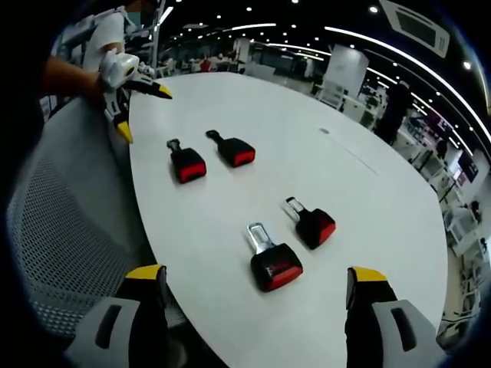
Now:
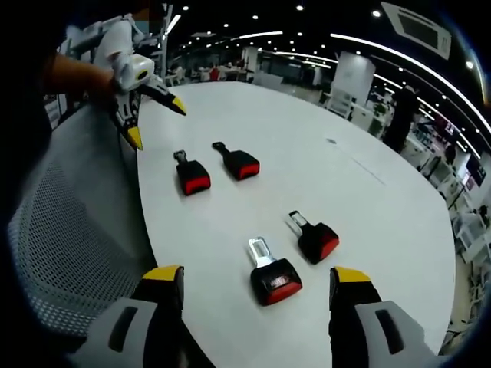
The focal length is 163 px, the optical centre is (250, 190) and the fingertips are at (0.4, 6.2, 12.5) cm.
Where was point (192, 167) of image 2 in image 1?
[187, 155]
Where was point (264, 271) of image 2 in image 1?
[264, 257]
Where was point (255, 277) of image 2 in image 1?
[255, 263]
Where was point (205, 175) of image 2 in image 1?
[200, 162]
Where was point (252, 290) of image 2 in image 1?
[252, 276]
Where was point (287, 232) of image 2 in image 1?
[284, 218]
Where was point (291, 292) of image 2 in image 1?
[293, 277]
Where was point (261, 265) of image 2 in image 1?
[261, 251]
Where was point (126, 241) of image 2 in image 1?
[121, 232]
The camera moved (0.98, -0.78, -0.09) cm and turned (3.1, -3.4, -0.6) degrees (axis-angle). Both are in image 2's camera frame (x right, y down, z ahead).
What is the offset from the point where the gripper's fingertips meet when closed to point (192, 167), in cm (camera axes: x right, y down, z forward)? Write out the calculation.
Match in image 1: (187, 155)
Lens distortion: small
Corrected for the turn = (187, 155) rotated by (-3.1, 3.4, 0.6) degrees = (199, 164)
Shift in x = 199 - 192 = 7 px, too small to triangulate
Estimated depth: about 28.2 cm
Right of the camera: about -10.4 cm
Down from the camera: about -4.1 cm
From the fingertips = (right, down, depth) - fingertips = (-10.4, -4.1, 28.2) - (0.4, 6.2, 12.5) = (-10.8, -10.3, 15.7) cm
Is that point where the fingertips would close? no
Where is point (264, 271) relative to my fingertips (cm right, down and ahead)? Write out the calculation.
Match in image 1: (264, 257)
Lens distortion: small
Corrected for the turn = (264, 257) rotated by (-3.1, 3.4, 0.6) degrees = (273, 268)
Shift in x = 273 - 264 = 9 px, too small to triangulate
Estimated depth: about 17.3 cm
Right of the camera: about 1.6 cm
Down from the camera: about 9.6 cm
From the fingertips = (right, down, depth) - fingertips = (1.6, 9.6, 17.3) - (0.4, 6.2, 12.5) = (1.2, 3.4, 4.8) cm
Is that point where the fingertips would close? no
